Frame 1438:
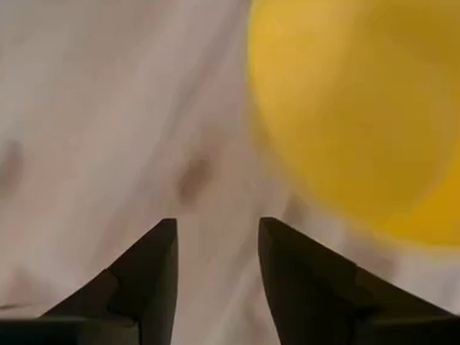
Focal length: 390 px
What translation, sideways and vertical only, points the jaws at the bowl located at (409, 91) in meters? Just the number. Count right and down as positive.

(0.082, -0.028)

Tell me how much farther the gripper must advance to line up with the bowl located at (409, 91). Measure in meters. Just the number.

0.068

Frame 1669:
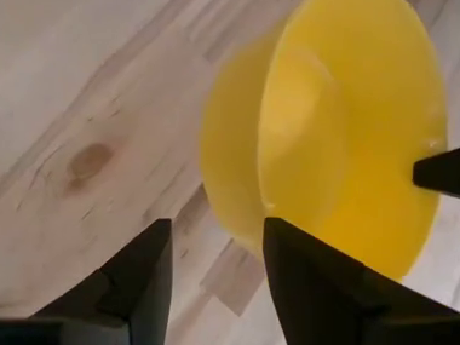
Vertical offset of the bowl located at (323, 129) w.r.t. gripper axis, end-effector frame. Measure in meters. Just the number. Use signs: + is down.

-0.007

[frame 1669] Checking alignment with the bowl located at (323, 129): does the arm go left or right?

right

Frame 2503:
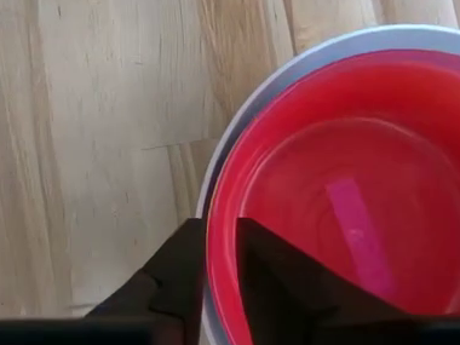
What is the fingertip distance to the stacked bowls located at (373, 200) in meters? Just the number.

0.076

